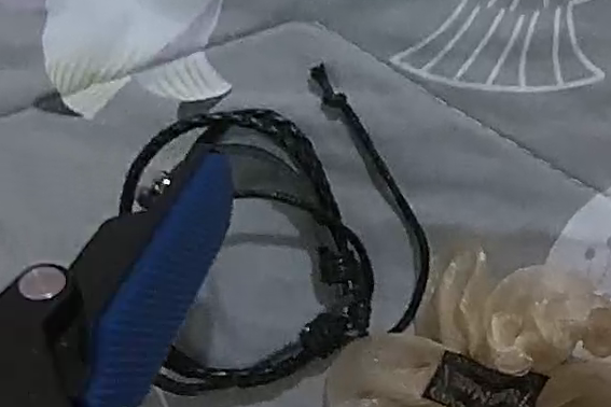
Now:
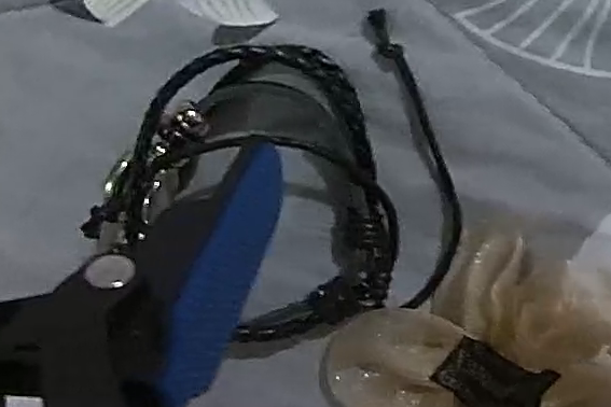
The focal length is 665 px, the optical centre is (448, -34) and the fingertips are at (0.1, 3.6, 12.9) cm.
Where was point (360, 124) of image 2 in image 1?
[319, 170]
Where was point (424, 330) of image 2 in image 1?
[409, 351]
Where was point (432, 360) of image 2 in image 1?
[422, 379]
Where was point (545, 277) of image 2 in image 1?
[515, 286]
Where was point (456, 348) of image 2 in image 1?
[441, 364]
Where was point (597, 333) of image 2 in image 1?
[572, 330]
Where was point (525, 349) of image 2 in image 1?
[502, 355]
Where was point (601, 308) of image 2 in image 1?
[574, 308]
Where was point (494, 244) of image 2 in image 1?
[459, 262]
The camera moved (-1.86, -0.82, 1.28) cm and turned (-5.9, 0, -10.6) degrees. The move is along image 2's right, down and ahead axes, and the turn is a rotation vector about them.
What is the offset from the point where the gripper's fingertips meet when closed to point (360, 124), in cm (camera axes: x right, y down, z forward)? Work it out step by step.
In image 1: (319, 170)
Lens distortion: too large to triangulate
Depth by eye ≈ 14.1 cm
Right of the camera = (x - centre x) · depth / focal length = (360 - 448) · 14.1 / 665 = -1.9 cm
Down from the camera = (y - centre y) · depth / focal length = (124 - (-34)) · 14.1 / 665 = 3.4 cm
From the fingertips = (right, down, depth) - fingertips = (-1.9, 3.4, 14.1) - (0.1, 3.6, 12.9) = (-2.0, -0.2, 1.2) cm
Between the fingers? maybe
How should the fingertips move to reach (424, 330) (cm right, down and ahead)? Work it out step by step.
In image 1: (409, 351)
Lens distortion: too large to triangulate
Depth by eye ≈ 12.8 cm
Right of the camera ≈ -0.5 cm
Down from the camera ≈ 7.8 cm
From the fingertips = (right, down, depth) - fingertips = (-0.5, 7.8, 12.8) - (0.1, 3.6, 12.9) = (-0.6, 4.2, -0.1) cm
Between the fingers? no
